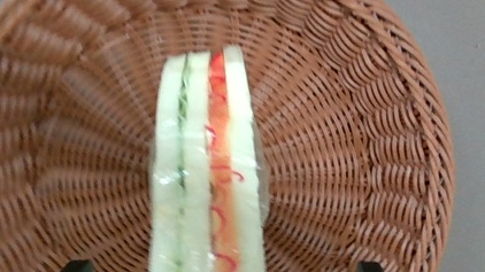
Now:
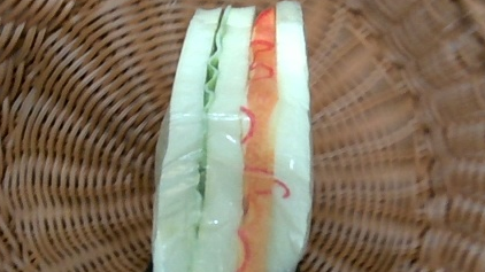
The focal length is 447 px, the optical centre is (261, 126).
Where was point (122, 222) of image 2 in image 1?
[134, 212]
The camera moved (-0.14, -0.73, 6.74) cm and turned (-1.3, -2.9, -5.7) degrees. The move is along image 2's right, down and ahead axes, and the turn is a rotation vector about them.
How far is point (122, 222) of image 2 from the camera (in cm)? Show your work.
In image 1: (134, 212)
Lens distortion: small
Without the rotation = (134, 212) rotated by (1.3, 2.9, 5.7) degrees = (151, 189)
Shift in y = 189 - 222 = -33 px
Pixels from centre = 189 - 126 = 63 px
Depth = (focal length * move down - pixels from centre * move ahead) / shift = (447 * (-0.73) - 63 * 6.74) / (-33) = (-326.31 - 424.62) / (-33) = -750.93 / (-33) = 22.8 cm
